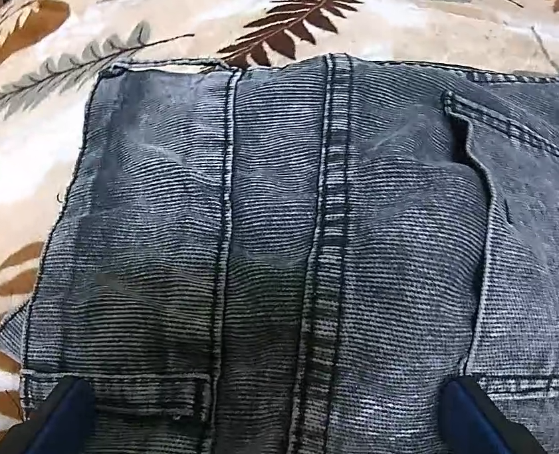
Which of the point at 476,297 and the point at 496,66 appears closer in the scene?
the point at 476,297

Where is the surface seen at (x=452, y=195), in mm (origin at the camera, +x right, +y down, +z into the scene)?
(54, -11, 119)

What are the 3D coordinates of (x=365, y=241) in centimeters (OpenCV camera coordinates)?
(2.4, 0.4, 11.4)

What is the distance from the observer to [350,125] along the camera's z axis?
14.0 centimetres

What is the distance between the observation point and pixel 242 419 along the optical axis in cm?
9.5

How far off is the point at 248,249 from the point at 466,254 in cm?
6.4

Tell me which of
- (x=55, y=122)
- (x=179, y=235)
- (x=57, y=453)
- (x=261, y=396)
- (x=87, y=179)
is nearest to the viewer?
(x=57, y=453)

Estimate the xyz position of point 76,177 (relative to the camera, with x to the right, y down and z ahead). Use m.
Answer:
(-0.081, -0.021, 0.148)

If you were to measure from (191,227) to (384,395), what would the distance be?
3.01 inches

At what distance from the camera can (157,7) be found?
281mm

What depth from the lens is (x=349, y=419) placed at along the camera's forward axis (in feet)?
0.302

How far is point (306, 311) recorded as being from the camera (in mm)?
106

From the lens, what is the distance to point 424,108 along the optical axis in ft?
0.472

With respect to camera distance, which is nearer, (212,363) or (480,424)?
(480,424)

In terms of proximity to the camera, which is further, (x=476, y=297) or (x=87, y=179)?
(x=87, y=179)

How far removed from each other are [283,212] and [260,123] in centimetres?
4.1

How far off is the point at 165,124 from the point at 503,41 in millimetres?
240

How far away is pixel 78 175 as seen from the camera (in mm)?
149

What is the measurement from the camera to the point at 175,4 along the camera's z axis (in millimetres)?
280

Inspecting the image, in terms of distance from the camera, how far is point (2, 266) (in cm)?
15.7

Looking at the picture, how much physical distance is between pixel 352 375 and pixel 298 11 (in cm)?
24.7

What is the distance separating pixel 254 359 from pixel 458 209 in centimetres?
7.4

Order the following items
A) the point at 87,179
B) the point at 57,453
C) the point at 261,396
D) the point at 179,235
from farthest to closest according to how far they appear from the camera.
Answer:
the point at 87,179, the point at 179,235, the point at 261,396, the point at 57,453
